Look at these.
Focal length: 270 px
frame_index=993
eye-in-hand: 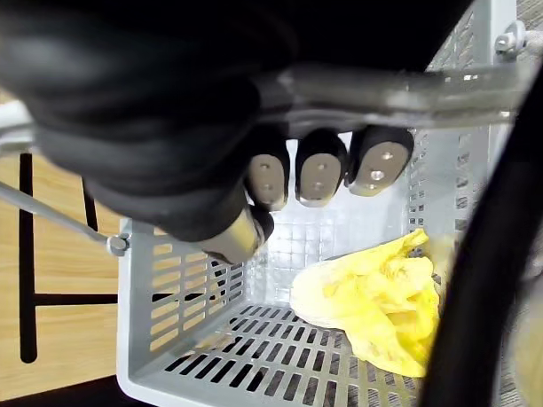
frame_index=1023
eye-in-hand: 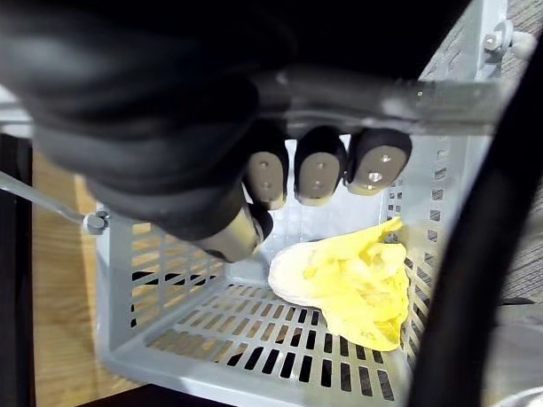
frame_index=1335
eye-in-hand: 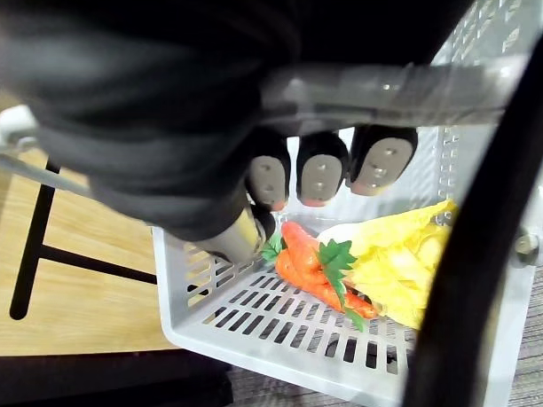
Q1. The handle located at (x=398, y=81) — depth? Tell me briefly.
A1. About 6.4 cm.

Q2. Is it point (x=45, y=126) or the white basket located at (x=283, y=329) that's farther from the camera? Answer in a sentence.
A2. The white basket located at (x=283, y=329), it's more distant.

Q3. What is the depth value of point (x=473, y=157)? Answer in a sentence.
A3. It's about 22.4 cm away.

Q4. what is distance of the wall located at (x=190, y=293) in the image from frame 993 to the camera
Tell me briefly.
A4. Roughly 27.8 cm.

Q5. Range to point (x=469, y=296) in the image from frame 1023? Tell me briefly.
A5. About 8.6 cm from the camera.

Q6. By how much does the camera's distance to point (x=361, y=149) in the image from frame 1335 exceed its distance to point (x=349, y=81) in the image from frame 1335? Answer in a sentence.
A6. My estimate is 2.6 cm.

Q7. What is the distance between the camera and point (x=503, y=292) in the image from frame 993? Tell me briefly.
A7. Roughly 6.4 cm from the viewpoint.

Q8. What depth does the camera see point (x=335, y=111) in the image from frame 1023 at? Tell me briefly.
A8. Looks like 7.3 cm.

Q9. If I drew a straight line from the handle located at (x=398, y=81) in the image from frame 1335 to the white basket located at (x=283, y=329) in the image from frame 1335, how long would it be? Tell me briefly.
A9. Estimated: 25.9 cm.

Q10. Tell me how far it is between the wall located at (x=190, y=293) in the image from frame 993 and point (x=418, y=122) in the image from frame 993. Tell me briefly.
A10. Roughly 26.8 cm.

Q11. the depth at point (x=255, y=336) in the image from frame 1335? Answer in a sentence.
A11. The depth is 26.1 cm.

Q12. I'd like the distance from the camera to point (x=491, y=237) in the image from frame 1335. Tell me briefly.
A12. Maybe 6.6 cm.

